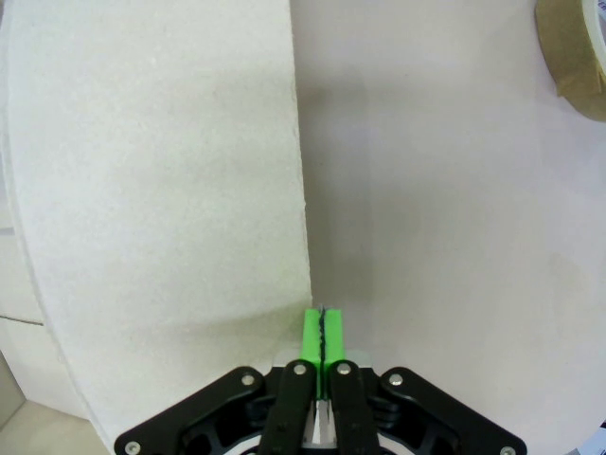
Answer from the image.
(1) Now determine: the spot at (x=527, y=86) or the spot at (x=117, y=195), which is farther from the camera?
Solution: The spot at (x=527, y=86).
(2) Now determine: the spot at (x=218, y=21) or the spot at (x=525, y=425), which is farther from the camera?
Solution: The spot at (x=525, y=425).
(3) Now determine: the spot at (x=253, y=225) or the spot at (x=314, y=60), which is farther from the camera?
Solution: The spot at (x=314, y=60).
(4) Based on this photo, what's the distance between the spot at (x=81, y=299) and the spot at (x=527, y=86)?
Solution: Approximately 264 mm.
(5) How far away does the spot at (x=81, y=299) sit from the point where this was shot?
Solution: Approximately 145 mm.
